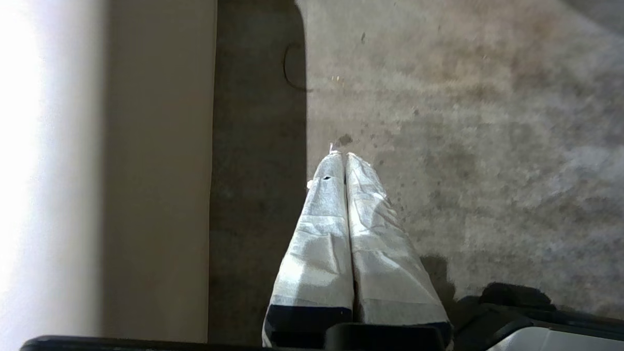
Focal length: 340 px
Prompt: Find the distance between the surface at (567, 336) and the camera.
Response: 33.3 centimeters.

Prompt: What depth does the camera see the surface at (491, 122) at?
Response: 60.4 centimeters.

Prompt: what depth is the surface at (558, 278) at
Response: 58.3 centimeters.

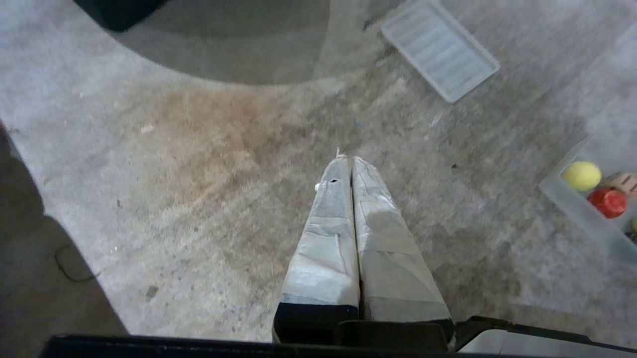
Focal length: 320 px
Prompt: Find the distance between the surface at (16, 281) and the camera.
Response: 59.6 centimeters.

Prompt: What depth does the camera see the surface at (48, 76) at?
Response: 71.6 centimeters.

Prompt: what depth is the surface at (585, 129) at
Response: 77.2 centimeters.

